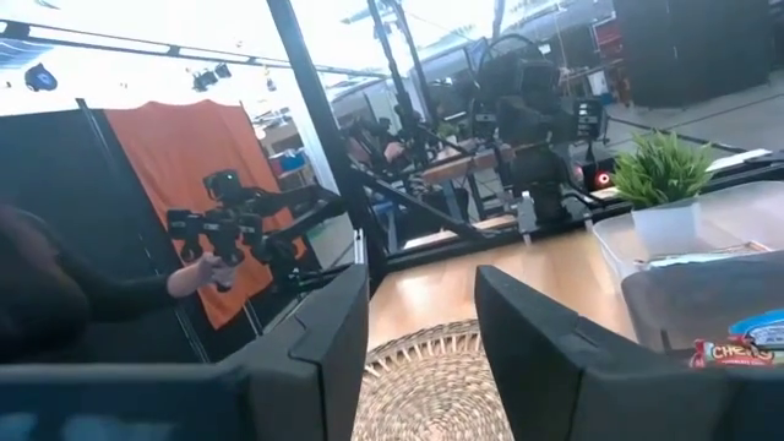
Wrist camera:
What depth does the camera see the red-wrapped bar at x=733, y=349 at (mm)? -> 287 millimetres
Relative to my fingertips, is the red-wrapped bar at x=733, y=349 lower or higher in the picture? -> lower
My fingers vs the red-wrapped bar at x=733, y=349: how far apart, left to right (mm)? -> right 239 millimetres
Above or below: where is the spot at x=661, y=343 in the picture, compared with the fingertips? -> below
